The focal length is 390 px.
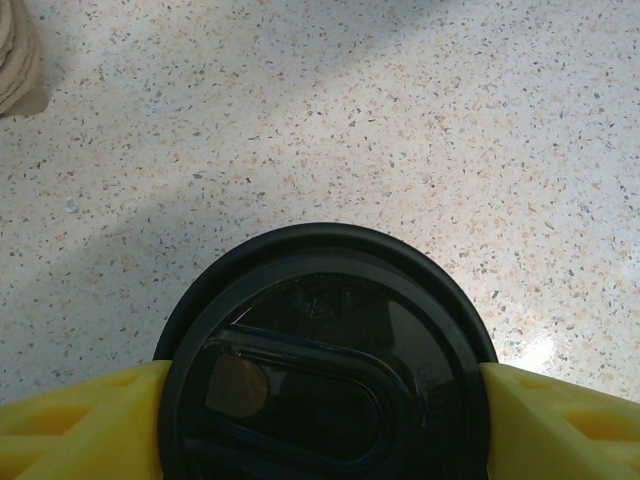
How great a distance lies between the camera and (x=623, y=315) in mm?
223

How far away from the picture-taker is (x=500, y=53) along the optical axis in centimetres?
25.0

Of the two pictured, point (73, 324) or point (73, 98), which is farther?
point (73, 98)

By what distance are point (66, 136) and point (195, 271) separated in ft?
0.37

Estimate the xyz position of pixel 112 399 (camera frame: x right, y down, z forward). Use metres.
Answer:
(-0.038, 0.029, 0.071)

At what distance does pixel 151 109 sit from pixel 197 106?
2.7 cm

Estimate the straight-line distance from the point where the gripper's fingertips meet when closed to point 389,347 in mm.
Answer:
20

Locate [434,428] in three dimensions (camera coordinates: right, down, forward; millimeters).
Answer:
(24, 40, 81)

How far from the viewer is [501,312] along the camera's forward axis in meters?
0.22

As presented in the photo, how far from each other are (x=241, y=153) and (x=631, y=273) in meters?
0.24

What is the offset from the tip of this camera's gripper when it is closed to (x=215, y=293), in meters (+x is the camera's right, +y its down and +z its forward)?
(-0.027, -0.021, 0.003)

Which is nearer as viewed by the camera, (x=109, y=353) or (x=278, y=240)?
(x=278, y=240)

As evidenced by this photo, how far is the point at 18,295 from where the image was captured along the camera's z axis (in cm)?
21.0

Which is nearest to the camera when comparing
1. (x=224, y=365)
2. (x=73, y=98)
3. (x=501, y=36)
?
(x=224, y=365)

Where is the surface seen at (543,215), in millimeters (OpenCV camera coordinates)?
(134, -14, 232)

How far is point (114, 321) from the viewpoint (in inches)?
8.26

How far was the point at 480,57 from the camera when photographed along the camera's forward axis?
0.816ft

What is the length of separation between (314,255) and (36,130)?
22.6 cm

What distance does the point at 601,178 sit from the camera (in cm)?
23.7

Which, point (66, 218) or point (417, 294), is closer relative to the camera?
point (417, 294)

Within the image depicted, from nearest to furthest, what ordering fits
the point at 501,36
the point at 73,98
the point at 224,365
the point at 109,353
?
the point at 224,365 → the point at 109,353 → the point at 73,98 → the point at 501,36

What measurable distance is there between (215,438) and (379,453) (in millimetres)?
34

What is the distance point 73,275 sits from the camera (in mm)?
213

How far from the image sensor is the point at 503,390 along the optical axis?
78 millimetres

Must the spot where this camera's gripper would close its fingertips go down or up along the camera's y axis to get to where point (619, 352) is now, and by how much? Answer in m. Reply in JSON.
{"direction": "down", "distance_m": 0.030}

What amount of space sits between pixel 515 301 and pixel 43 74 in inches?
12.23

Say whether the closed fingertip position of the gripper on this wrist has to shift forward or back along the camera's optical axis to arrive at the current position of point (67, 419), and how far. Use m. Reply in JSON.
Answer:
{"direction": "back", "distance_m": 0.022}
